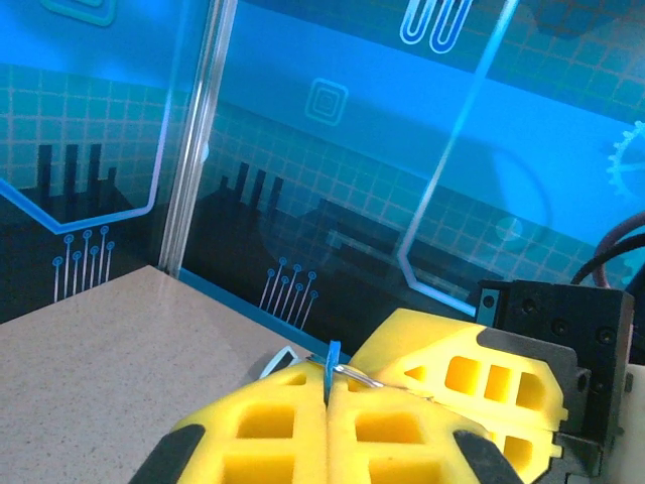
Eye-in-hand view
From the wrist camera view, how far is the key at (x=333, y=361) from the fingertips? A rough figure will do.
approximately 1 cm
